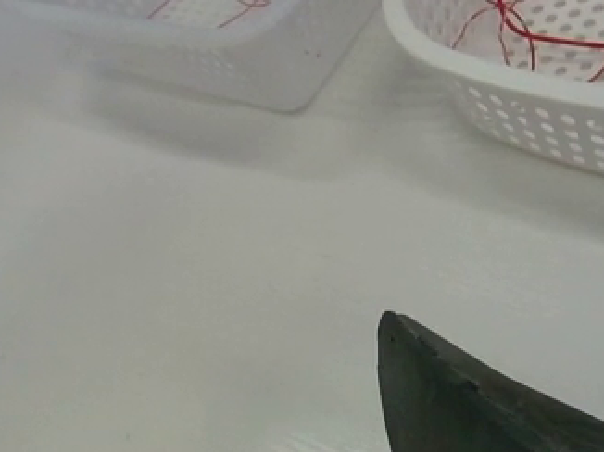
I'd like the distance from the camera to the spot at (269, 369). Answer in mm. No need to be exact. Don't use digits. -> Three hundred seventy-seven millimetres.
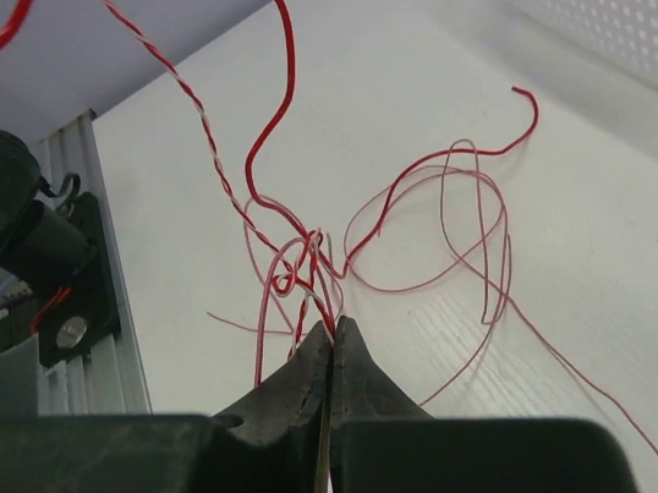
I'd like the distance from the camera to the spot at (338, 343). Answer in mm. No need to be exact. Don't use digits. -> One hundred seventeen millimetres.
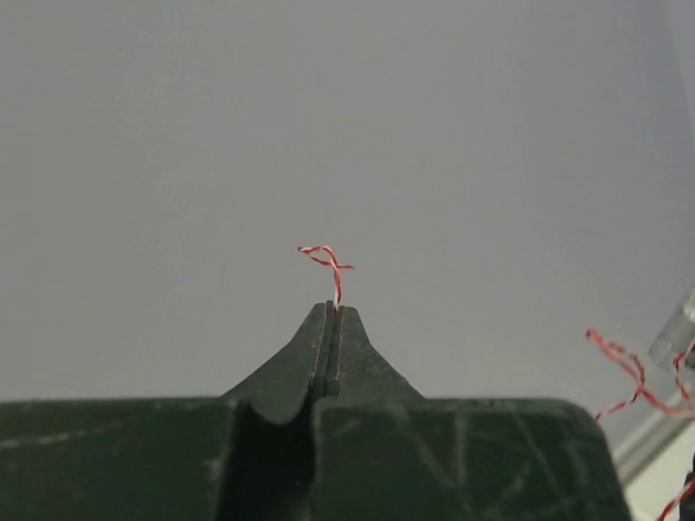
I'd like the distance from the camera to the spot at (160, 64). Answer in mm. No need to be exact. Don't use digits. -> Two hundred ninety-seven millimetres.
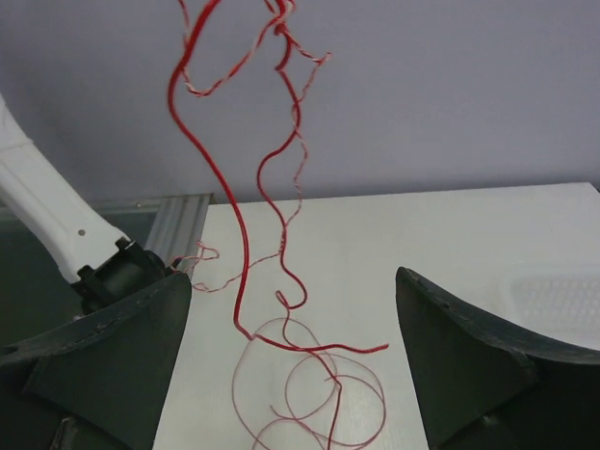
I'd like the distance from the camera to the spot at (317, 239). Answer in mm. No need to be exact. Don't use digits. -> Six hundred fifteen millimetres.
